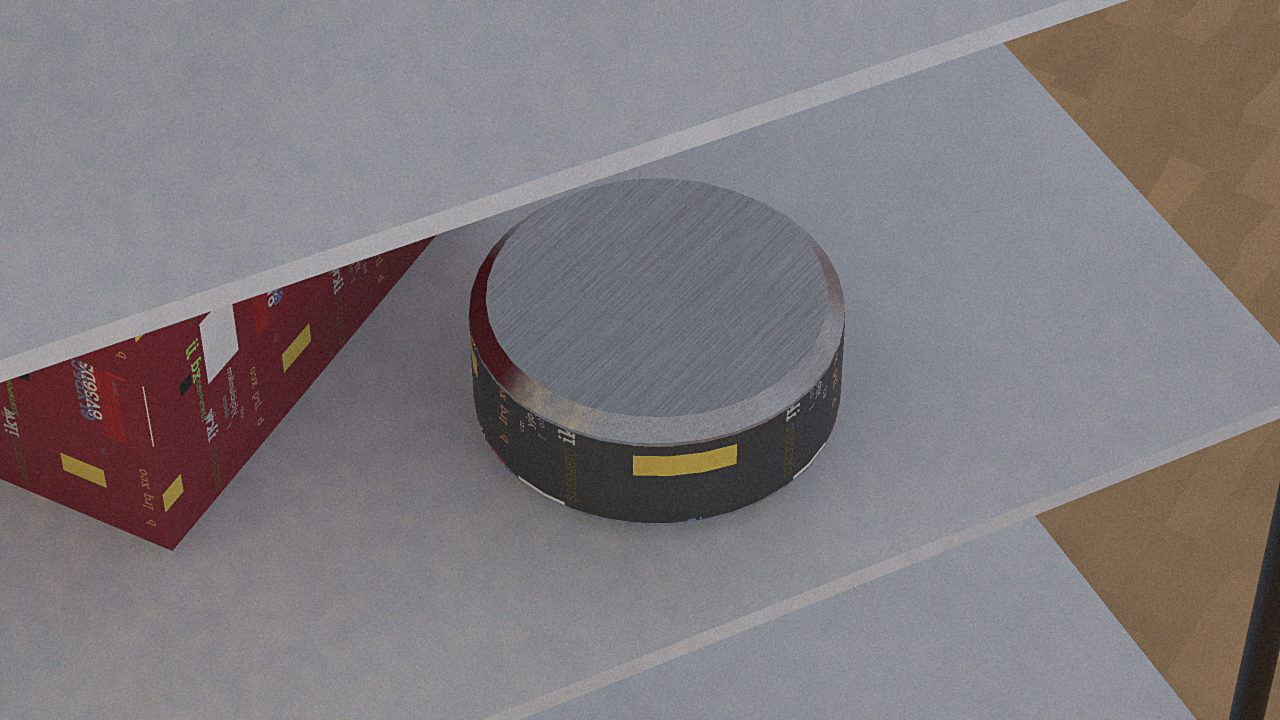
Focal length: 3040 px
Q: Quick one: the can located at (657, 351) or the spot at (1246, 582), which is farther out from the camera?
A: The spot at (1246, 582).
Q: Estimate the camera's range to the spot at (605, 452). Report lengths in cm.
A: 66.2 centimetres.
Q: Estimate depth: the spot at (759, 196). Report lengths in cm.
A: 75.9 centimetres.
